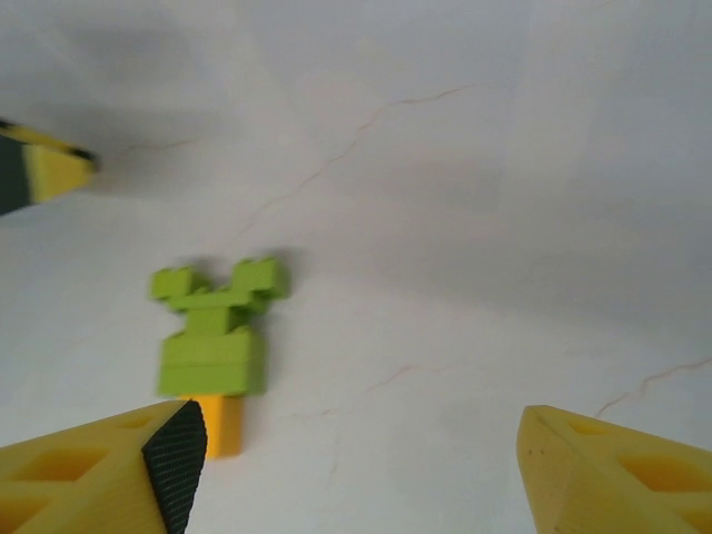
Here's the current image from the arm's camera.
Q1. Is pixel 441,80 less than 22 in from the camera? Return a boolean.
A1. True

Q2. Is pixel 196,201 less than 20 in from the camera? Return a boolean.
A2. True

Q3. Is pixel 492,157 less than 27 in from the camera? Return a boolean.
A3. True

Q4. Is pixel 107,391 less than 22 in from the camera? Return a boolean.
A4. True

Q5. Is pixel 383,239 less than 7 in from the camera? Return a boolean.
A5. False

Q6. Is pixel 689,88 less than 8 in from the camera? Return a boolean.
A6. False

